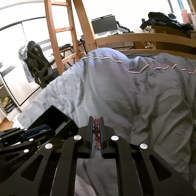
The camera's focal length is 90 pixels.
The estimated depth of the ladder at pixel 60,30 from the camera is 0.54m.
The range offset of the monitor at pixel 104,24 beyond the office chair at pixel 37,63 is 0.22m.
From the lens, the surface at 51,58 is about 1.83m away.
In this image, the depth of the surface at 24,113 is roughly 0.29m.
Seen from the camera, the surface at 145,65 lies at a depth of 0.38m.
